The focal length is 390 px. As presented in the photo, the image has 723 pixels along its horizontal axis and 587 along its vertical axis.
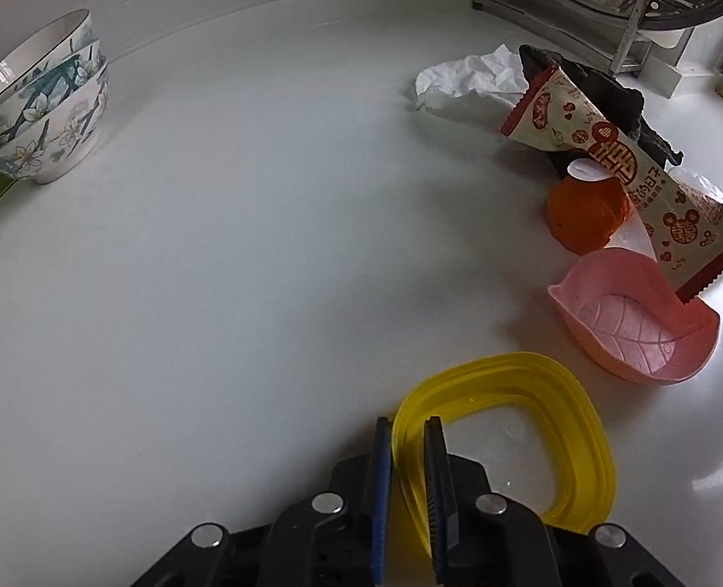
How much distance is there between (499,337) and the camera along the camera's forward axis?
14.6 cm

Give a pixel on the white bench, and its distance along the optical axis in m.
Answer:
(218, 287), 0.160 m

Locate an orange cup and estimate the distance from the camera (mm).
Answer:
(586, 211), 148 mm

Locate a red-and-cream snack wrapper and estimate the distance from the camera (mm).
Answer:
[618,161], 123 mm

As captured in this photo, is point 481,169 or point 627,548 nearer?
point 627,548

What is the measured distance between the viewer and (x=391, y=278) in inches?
6.34

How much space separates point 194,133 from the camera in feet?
0.744

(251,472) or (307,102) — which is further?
(307,102)

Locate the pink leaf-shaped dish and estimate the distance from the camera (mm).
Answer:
[637, 319], 148 mm

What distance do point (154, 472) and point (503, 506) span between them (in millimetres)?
121

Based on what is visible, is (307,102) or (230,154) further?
(307,102)

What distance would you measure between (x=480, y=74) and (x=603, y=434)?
10.56 inches

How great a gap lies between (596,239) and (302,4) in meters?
0.355

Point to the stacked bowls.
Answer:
(47, 104)

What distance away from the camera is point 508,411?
130 millimetres

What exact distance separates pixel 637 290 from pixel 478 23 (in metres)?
0.384

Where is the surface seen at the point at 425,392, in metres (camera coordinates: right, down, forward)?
(0.022, 0.034, 0.131)

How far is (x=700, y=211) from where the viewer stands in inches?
4.18

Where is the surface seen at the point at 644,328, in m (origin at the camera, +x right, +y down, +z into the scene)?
(0.131, 0.014, 0.145)

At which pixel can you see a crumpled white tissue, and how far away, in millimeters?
[472, 75], 258 millimeters

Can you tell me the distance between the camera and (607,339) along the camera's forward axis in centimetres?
14.3

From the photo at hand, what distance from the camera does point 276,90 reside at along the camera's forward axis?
25.2 cm

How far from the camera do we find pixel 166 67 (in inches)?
11.13
